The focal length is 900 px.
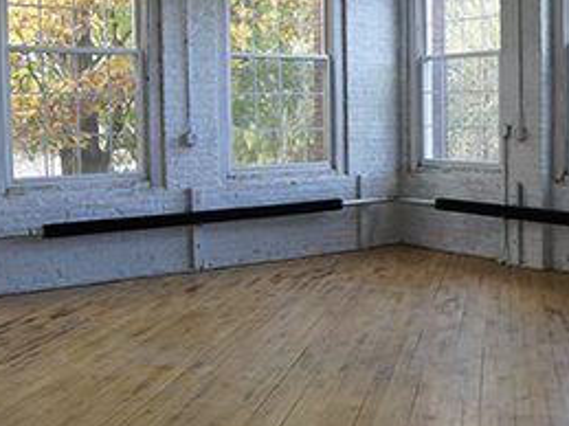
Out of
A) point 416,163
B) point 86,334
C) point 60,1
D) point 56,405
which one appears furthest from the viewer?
point 416,163

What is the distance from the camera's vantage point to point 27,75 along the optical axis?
678cm

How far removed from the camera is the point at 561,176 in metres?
6.99

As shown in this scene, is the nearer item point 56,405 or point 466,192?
point 56,405

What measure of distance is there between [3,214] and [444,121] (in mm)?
3885

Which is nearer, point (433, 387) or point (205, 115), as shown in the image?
point (433, 387)

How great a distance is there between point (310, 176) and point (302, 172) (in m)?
0.09

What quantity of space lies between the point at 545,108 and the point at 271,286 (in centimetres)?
259

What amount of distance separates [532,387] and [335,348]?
1.22 metres

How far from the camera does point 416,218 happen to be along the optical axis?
27.8 feet

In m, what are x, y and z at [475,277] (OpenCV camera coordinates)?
(1.49, 0.51, 6.88)

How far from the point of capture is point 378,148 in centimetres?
841

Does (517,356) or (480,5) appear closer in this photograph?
(517,356)

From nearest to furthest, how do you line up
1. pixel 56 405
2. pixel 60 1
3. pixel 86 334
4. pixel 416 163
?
pixel 56 405, pixel 86 334, pixel 60 1, pixel 416 163

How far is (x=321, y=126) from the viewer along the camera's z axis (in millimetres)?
8212

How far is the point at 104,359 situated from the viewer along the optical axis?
4.96 m

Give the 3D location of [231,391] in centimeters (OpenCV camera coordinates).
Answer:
(-24, 84, 430)

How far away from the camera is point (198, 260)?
24.6 ft

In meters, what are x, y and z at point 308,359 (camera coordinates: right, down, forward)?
(0.13, 0.77, 4.80)

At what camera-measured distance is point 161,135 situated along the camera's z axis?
7.27 metres

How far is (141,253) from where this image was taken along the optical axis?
7.28 m

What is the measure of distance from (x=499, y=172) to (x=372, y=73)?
1612mm

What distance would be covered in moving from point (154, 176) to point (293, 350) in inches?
108
